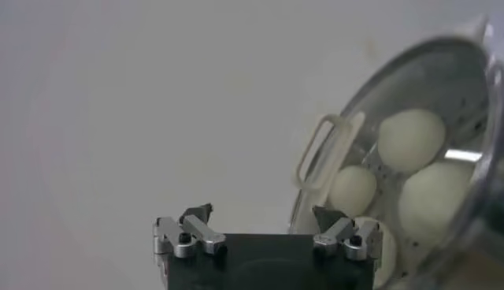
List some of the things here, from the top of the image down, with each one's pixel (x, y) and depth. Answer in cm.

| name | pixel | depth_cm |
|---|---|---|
| white egg | [409, 139] | 28.6 |
| white egg | [353, 187] | 35.3 |

